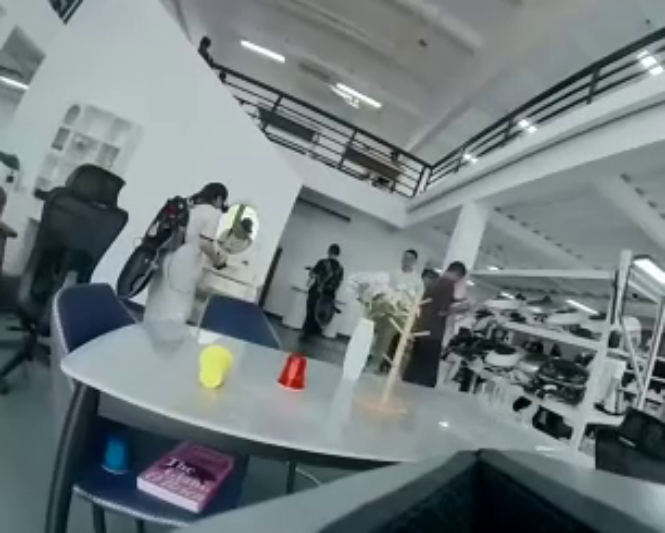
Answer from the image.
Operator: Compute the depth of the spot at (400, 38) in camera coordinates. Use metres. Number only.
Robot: 6.16
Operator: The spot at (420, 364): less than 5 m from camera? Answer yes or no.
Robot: Yes.
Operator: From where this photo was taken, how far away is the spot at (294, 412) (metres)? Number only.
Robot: 0.72
